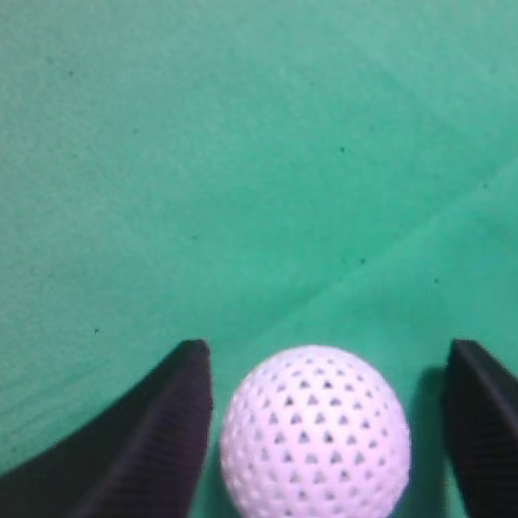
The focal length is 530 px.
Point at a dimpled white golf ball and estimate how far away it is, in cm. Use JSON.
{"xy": [315, 436], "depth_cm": 9.4}
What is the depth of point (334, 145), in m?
0.134
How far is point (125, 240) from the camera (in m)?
0.135
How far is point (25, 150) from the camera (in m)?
0.134
